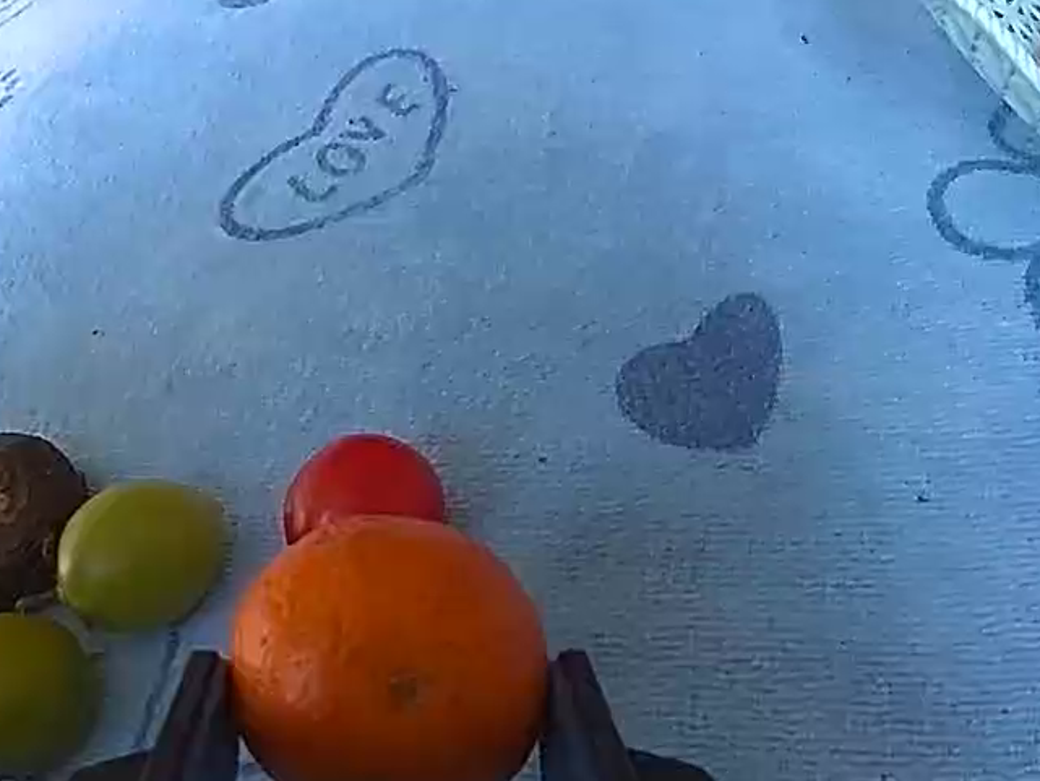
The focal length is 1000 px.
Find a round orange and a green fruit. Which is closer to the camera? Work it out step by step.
Round orange: pixel (386, 647), depth ~ 10.9 cm
Green fruit: pixel (143, 551), depth ~ 17.0 cm
Compare the depths: 10.9 < 17.0
Answer: round orange
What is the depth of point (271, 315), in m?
0.227
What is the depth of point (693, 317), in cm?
18.6
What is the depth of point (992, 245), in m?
0.169
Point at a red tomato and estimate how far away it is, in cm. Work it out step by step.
Position in the image: (369, 471)
Opposite edges: (287, 493), (435, 472)
Apparent size = sqrt((435 - 287)**2 + (493 - 472)**2) = 149 px
True size ~ 2.5 cm
Distance from the camera = focal length * true size / apparent size = 1000 * 2.5 / 149 = 16.8 cm
